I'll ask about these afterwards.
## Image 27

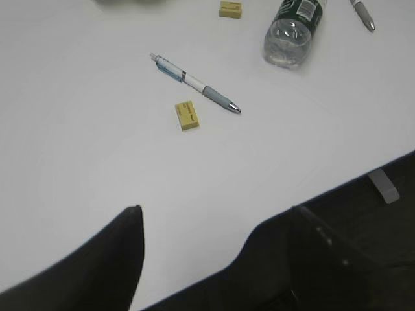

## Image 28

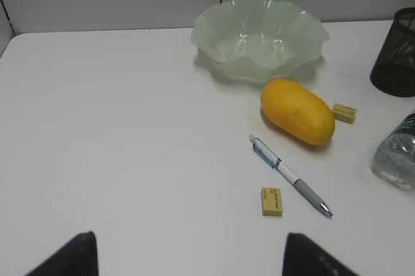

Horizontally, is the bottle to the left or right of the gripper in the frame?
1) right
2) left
1
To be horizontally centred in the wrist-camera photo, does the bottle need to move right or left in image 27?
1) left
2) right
1
